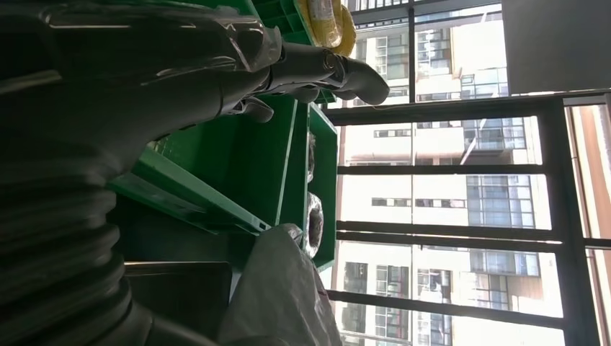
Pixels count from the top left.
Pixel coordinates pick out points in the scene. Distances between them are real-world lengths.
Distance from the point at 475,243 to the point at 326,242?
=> Approx. 1.14 m
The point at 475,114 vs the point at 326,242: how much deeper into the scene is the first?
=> Approx. 0.86 m
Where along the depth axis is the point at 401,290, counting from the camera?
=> Approx. 1.57 m
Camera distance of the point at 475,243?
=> Approx. 1.50 m
